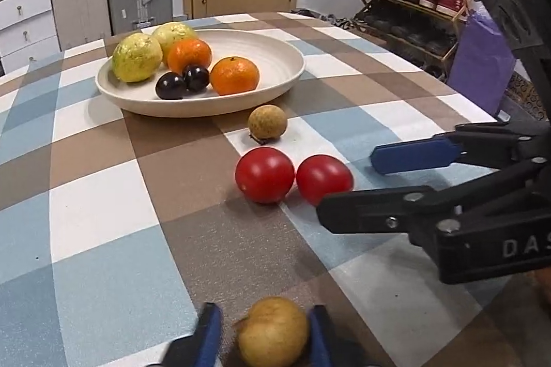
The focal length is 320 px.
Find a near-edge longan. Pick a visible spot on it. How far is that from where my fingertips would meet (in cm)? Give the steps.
Where the fingertips would meet: at (263, 312), depth ≈ 13.1 cm
Near-edge longan: at (273, 340), depth ≈ 10.5 cm
Forward = object depth - fingertip depth = 10.5 - 13.1 = -2.6 cm
Right of the fingertips ≈ 0.3 cm
Down from the fingertips ≈ 0.3 cm
Distance = sqrt(forward^2 + right^2 + down^2) = sqrt((-2.6)^2 + 0.3^2 + 0.3^2) = 2.6 cm
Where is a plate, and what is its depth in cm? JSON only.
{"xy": [273, 56], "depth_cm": 30.7}
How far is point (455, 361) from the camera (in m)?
0.124
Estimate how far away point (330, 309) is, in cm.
14.1
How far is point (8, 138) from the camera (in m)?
0.220
